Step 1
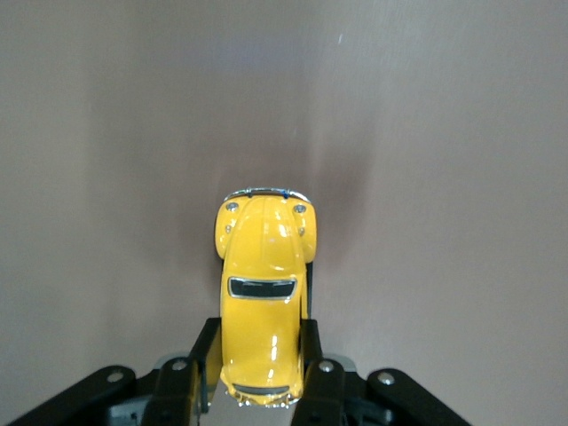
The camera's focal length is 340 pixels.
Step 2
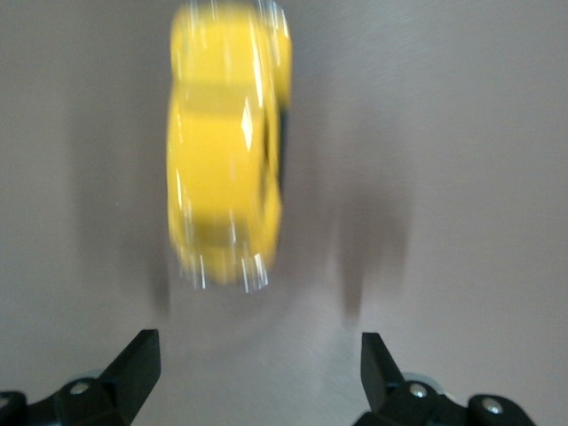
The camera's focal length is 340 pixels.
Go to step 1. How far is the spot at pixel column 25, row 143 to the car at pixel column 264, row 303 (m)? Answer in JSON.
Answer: {"result_m": 0.143}
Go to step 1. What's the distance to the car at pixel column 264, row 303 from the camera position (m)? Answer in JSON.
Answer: {"result_m": 0.143}
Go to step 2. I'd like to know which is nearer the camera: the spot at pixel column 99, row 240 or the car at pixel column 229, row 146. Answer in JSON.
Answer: {"result": "car at pixel column 229, row 146"}
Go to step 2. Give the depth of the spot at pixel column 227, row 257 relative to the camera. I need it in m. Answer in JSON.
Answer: {"result_m": 0.125}
